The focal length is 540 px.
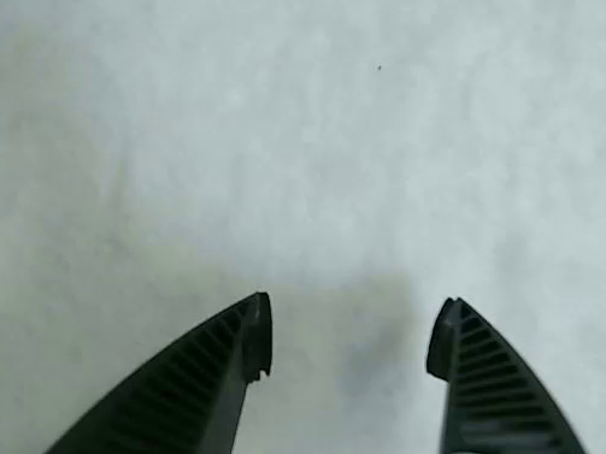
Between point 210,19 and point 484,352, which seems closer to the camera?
point 484,352

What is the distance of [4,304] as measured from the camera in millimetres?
139

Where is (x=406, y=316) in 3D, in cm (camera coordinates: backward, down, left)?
(-13.6, 2.3, -2.6)

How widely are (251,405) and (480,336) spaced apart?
58 millimetres

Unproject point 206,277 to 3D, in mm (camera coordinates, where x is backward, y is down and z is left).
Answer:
(-138, 13, 25)

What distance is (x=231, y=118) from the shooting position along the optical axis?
144 millimetres

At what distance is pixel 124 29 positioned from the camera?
0.486ft

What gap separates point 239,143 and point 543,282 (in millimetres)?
85

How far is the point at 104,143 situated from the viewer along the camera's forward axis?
0.144 m

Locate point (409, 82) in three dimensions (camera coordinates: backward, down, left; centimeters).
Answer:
(-14.4, -3.8, -2.8)

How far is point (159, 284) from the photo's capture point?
0.139m

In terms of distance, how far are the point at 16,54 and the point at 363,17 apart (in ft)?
0.306

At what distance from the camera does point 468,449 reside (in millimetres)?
84

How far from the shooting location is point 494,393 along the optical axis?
0.097 m

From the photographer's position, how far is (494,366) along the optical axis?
0.341 ft

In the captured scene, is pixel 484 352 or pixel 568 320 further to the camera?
pixel 568 320

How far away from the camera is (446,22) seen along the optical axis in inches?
5.74

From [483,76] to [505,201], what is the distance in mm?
33

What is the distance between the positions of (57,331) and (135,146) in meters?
0.052

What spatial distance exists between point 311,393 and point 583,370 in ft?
0.221

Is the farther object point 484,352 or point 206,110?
point 206,110
